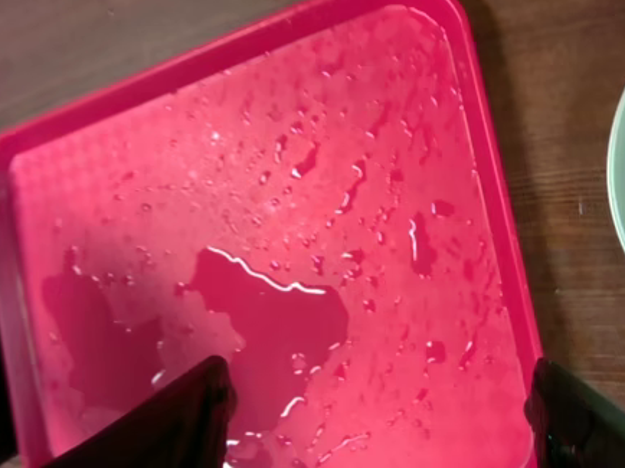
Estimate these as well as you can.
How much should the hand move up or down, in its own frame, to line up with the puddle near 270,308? 4.4 in down
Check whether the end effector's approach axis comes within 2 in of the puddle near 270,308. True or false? false
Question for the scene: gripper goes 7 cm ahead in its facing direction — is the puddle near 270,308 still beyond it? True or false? true
